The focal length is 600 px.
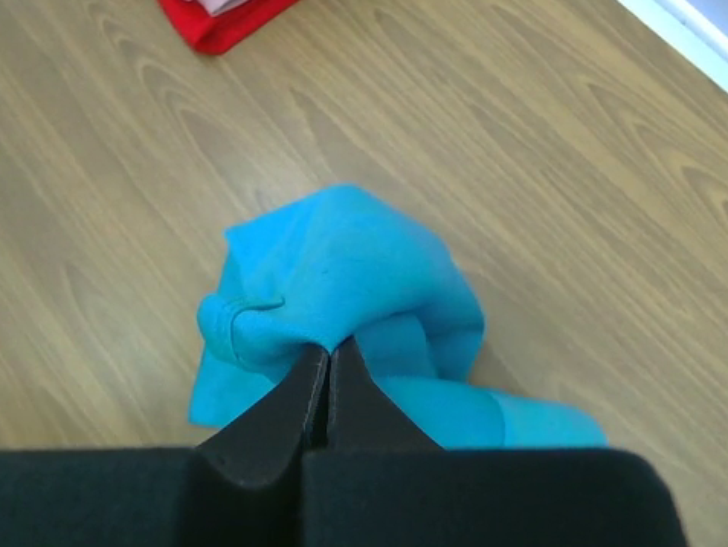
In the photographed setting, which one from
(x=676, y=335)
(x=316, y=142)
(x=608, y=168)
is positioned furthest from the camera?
(x=316, y=142)

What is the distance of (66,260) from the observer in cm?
45.9

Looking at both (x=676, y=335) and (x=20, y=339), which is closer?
(x=676, y=335)

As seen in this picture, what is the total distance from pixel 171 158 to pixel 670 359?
389 millimetres

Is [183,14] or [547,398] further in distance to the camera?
[183,14]

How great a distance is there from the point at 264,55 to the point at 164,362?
253 millimetres

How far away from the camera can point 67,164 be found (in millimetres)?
478

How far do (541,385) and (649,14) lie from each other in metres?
0.292

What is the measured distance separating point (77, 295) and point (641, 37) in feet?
1.538

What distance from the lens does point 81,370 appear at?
438 mm

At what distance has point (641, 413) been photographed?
388 millimetres

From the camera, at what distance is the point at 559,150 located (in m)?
0.434

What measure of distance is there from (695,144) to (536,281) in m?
0.152

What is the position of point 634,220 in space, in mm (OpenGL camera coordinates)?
(187, 37, -416)

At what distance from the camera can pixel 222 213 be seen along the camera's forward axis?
453 millimetres

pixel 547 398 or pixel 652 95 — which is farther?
pixel 652 95

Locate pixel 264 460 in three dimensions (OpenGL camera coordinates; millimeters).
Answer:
(-12, -23, -75)

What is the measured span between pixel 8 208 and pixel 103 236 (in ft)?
0.293

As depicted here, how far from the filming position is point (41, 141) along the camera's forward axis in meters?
0.486

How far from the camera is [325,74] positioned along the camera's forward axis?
469 mm

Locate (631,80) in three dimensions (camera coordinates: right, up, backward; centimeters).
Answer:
(19.7, 14.2, -43.9)

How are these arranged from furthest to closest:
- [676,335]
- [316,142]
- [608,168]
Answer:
[316,142], [608,168], [676,335]

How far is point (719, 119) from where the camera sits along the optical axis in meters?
0.425
